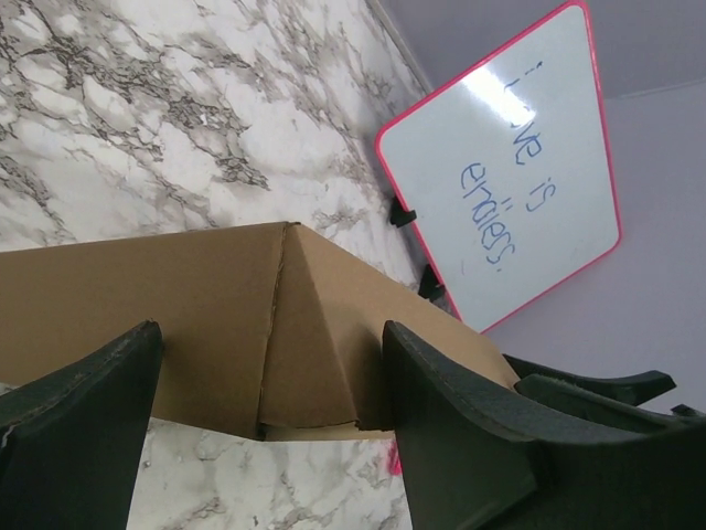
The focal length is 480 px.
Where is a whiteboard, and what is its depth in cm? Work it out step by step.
Position in the image: (493, 154)
Opposite edges: (417, 235), (602, 118)
Apparent size = sqrt((602 - 417)**2 + (235 - 118)**2) = 219 px
True size ~ 29.6 cm
Distance from the camera = focal length * true size / apparent size = 480 * 29.6 / 219 = 64.9 cm
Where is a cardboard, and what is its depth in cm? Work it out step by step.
Position in the image: (269, 306)
Opposite edges: (227, 432), (274, 223)
Apparent size = sqrt((274 - 227)**2 + (432 - 223)**2) = 214 px
True size ~ 6.1 cm
Distance from the camera = focal length * true size / apparent size = 480 * 6.1 / 214 = 13.7 cm
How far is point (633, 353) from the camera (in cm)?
72.7
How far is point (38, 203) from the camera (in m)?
0.259
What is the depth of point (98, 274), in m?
0.181
